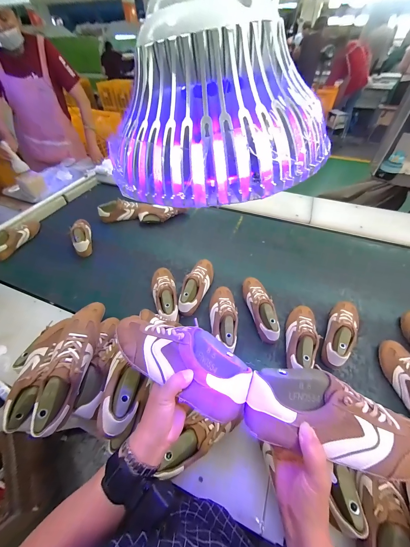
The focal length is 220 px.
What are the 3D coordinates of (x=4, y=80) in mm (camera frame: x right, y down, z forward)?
(-1139, -1095, 1224)

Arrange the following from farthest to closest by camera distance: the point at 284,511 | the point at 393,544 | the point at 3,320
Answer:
1. the point at 3,320
2. the point at 393,544
3. the point at 284,511

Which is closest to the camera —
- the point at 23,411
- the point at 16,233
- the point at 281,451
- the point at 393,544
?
the point at 281,451

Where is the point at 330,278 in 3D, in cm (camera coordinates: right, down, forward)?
(54.7, 2.1, 93.8)

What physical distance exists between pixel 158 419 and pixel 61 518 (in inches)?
6.44

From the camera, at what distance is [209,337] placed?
344 mm

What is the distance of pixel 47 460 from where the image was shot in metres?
1.01

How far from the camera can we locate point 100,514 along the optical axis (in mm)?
272

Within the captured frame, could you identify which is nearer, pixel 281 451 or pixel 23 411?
pixel 281 451

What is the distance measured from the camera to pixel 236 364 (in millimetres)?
310

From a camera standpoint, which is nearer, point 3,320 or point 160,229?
point 3,320

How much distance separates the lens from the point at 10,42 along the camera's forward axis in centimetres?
106.4

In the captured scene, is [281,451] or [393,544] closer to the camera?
[281,451]

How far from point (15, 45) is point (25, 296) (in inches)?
52.14

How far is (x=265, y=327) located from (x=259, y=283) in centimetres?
21.3

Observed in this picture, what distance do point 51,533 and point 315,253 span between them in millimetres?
1136

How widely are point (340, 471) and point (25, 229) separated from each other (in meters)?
1.46

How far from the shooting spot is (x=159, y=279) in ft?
2.75

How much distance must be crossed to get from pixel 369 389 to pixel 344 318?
0.694 ft

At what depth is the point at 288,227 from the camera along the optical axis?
1.15m

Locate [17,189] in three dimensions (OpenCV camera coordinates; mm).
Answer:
(-1104, -495, 1271)

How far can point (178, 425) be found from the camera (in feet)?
1.05

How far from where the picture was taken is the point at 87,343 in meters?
0.52
